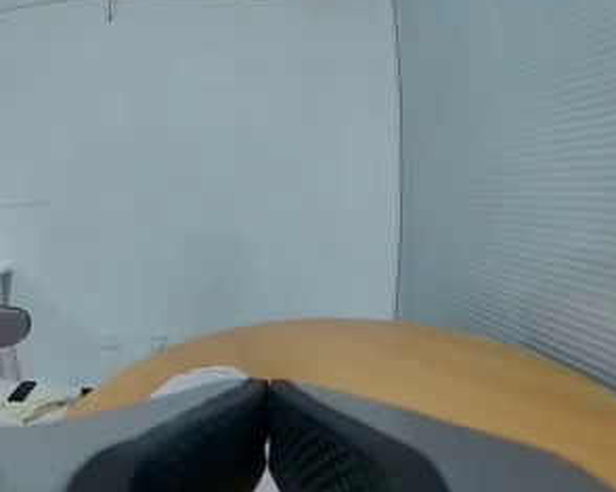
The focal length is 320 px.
How far is it from the surface at [141, 212] over to the surface at [262, 9] (m)?
1.19
Camera distance of the surface at [66, 72] (m)?
1.15
Find the distance between the surface at [262, 9] and the camera. Measure in m.
1.35
Estimate depth: the surface at [198, 189]. Measure in m.
1.41
From where this photo was taken, how far away is the surface at [185, 51] (m)?
1.29
Is the camera more than 0.7 m away from the surface at [103, 220]?
Yes
